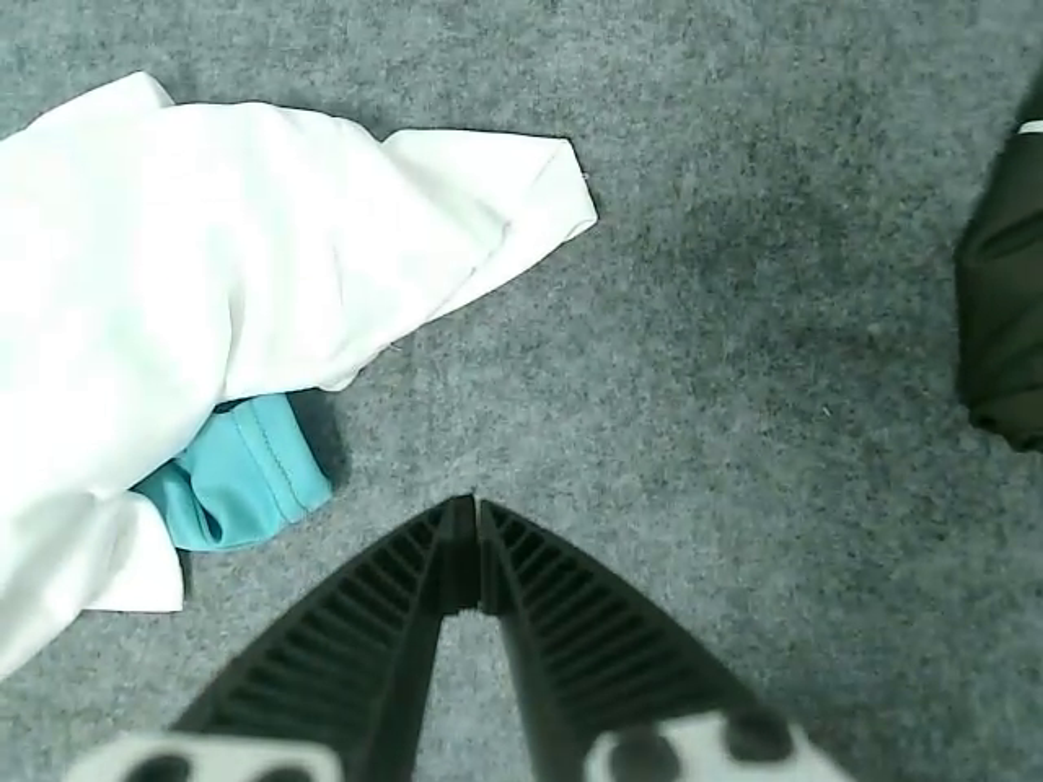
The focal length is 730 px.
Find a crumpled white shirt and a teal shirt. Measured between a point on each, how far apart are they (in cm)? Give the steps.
Crumpled white shirt: pixel (230, 277), depth: about 22.6 cm
Teal shirt: pixel (237, 494), depth: about 24.5 cm
Gap in the image plane: about 6.9 cm
Depth gap = 24.5 - 22.6 = 1.9 cm
Distance = sqrt(gap in the image plane^2 + depth gap^2) = sqrt(6.9^2 + 1.9^2) = 7.2 cm
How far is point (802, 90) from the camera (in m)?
0.242
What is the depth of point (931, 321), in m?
0.241
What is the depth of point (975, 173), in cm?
23.8
